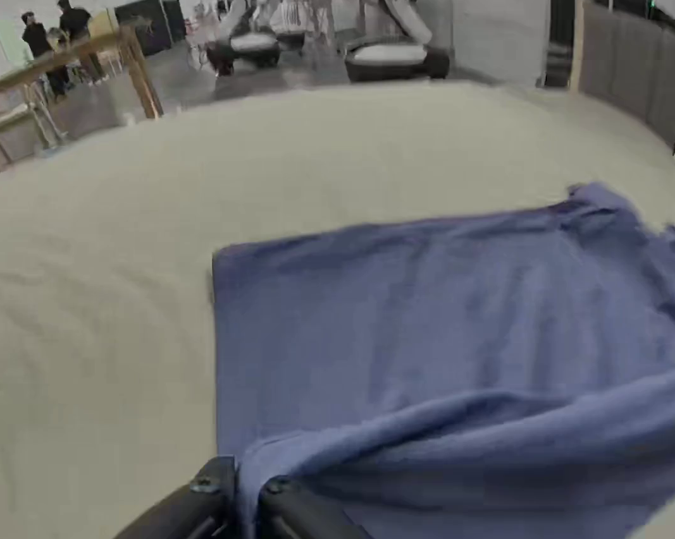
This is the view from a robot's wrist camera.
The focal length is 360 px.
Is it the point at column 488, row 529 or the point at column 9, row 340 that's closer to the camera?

the point at column 488, row 529

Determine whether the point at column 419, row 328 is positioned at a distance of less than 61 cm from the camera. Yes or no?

yes

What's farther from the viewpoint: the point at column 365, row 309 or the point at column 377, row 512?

the point at column 365, row 309

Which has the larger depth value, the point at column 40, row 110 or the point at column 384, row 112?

the point at column 40, row 110

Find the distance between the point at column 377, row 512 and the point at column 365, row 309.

16.8 cm

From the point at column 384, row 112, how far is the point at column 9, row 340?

75.4 cm

